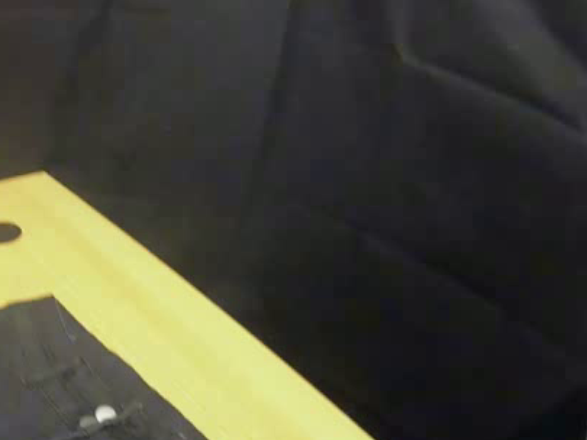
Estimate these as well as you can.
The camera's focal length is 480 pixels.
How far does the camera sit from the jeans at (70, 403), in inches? 11.9 inches
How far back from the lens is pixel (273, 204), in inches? 36.5 inches
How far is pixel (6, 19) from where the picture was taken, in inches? 20.0 inches
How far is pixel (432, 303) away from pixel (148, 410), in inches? 26.9 inches
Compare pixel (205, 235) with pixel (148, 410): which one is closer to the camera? pixel (148, 410)
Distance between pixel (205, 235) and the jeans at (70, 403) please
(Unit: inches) 26.6 inches
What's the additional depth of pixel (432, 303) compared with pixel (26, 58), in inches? 12.7 inches
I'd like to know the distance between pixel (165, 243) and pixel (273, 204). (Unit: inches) 9.7 inches
